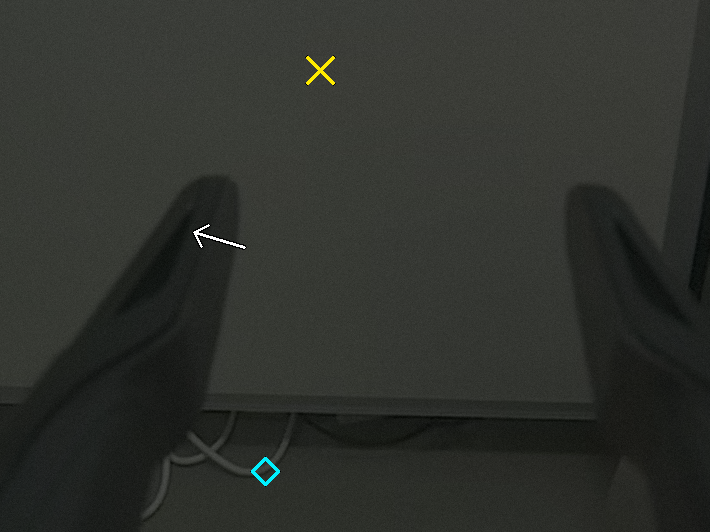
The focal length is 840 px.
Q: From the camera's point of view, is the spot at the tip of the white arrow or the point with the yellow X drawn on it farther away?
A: point with the yellow X drawn on it
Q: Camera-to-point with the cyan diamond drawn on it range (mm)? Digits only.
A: 868
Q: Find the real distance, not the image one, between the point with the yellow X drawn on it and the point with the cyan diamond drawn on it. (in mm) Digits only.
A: 415
